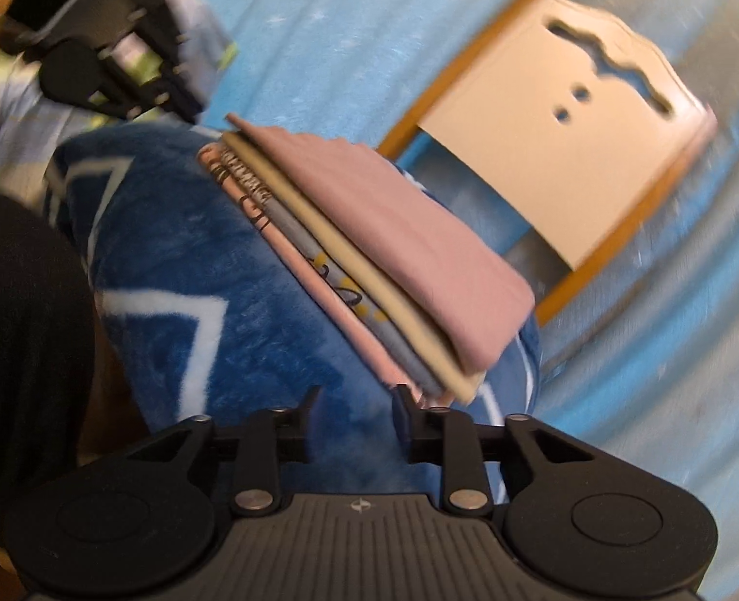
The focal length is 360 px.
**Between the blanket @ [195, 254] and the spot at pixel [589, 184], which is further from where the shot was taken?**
The spot at pixel [589, 184] is farther.

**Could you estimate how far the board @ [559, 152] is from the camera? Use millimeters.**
The board @ [559, 152] sits about 445 millimetres away.

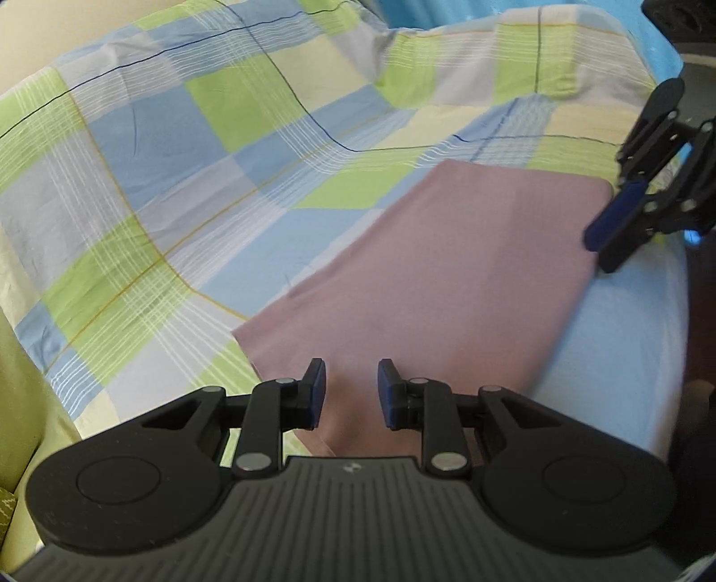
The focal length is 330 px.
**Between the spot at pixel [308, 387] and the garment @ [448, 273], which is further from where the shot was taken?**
The garment @ [448, 273] is farther.

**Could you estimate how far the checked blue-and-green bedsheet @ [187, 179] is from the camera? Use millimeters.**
The checked blue-and-green bedsheet @ [187, 179] sits about 406 millimetres away.

